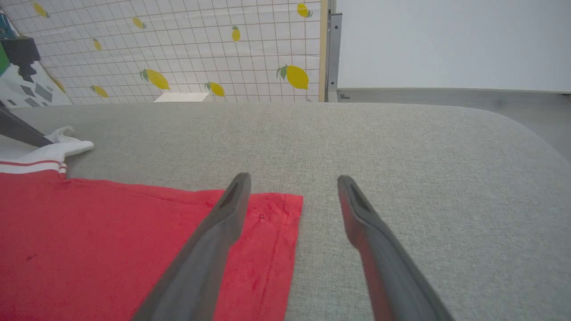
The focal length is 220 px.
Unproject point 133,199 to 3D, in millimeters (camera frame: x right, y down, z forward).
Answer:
(-150, 39, 215)

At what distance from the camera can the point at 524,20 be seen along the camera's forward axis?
0.715 meters

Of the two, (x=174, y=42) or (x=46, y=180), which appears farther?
(x=174, y=42)

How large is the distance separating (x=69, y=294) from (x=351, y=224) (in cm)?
21.3

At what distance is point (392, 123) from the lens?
11.63 inches

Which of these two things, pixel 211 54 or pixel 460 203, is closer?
pixel 460 203

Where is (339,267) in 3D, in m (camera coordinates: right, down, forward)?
(0.039, 0.078, 0.159)

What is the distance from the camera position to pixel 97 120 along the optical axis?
1.161 ft

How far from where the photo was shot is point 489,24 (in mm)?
744

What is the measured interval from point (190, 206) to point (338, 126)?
0.203 m

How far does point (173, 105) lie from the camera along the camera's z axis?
1.261 ft

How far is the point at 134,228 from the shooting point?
0.191 metres

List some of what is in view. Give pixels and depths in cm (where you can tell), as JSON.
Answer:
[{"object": "lemon-patterned grid wall", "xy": [200, 45], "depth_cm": 78.9}, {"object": "white panel", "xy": [446, 45], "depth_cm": 81.6}, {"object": "small white box", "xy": [180, 97]}]

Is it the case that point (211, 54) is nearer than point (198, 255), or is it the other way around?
point (198, 255)

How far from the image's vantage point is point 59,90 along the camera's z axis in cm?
103.5

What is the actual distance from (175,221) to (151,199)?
41 mm

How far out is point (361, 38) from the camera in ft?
2.784

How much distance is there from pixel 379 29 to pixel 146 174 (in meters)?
0.921
